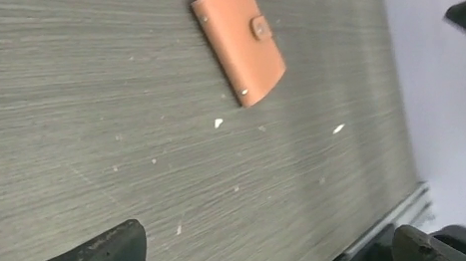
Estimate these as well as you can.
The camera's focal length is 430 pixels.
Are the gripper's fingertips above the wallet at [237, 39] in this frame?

no

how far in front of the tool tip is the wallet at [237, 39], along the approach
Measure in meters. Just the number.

0.265

